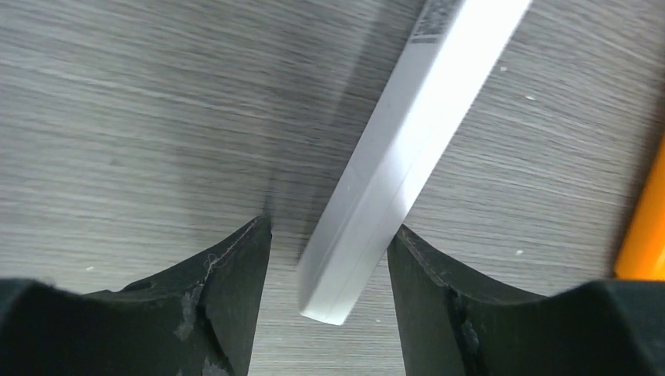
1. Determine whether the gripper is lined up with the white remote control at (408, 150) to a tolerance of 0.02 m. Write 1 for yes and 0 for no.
0
